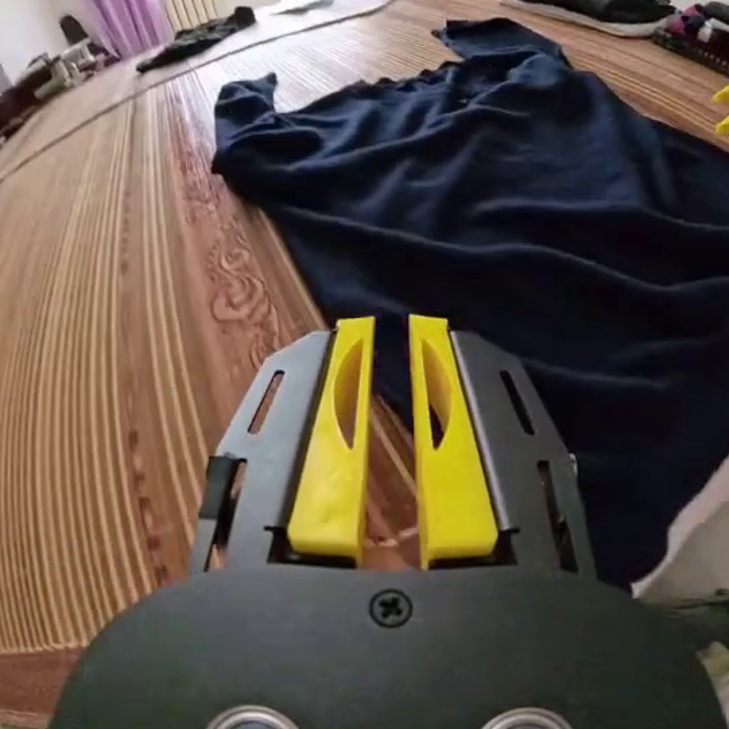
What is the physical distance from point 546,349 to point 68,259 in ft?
2.14

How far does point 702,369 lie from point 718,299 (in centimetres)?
7.3

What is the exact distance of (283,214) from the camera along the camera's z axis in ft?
1.27

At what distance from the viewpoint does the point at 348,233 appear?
0.34m

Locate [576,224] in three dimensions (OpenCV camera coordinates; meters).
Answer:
(0.208, -0.134, 0.320)

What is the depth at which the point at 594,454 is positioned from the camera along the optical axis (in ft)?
0.76

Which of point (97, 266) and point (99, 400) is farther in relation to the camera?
point (97, 266)

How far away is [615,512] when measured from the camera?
213 mm

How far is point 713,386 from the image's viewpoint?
227 mm

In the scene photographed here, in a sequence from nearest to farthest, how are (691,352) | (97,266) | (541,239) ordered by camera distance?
(691,352), (541,239), (97,266)

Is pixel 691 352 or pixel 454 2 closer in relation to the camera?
pixel 691 352

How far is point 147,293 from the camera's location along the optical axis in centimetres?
39.8

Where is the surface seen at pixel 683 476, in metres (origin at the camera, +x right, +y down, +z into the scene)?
(0.229, 0.089, 0.212)

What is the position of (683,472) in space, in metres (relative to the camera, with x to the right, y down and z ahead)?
(0.229, 0.086, 0.213)

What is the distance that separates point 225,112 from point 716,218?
0.79 m

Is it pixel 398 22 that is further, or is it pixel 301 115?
pixel 398 22

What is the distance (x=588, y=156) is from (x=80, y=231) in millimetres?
768

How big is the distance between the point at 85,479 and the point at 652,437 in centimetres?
46.8

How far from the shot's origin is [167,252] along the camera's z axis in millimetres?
428

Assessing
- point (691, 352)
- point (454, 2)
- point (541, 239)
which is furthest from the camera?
point (454, 2)

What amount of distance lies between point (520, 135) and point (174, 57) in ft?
4.80

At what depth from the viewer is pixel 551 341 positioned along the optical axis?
0.28 meters

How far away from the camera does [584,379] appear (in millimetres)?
246
